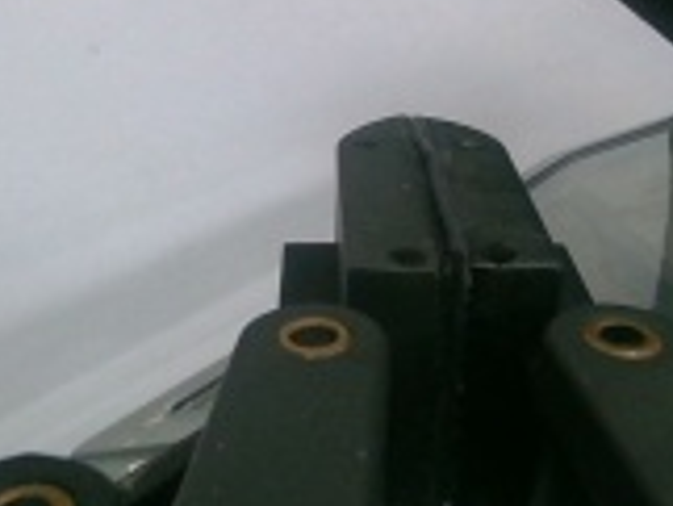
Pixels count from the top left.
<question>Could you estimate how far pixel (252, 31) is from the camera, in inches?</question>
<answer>The camera is 13.5in from pixel (252, 31).</answer>
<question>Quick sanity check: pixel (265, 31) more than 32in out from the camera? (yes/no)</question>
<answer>No</answer>
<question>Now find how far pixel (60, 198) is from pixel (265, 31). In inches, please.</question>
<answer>Straight line: 5.2in.</answer>
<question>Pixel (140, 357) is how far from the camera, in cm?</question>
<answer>Roughly 22.4cm.</answer>
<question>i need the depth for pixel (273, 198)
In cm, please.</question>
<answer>Maybe 28.6cm.</answer>
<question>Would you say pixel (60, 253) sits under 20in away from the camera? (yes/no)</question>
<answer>Yes</answer>
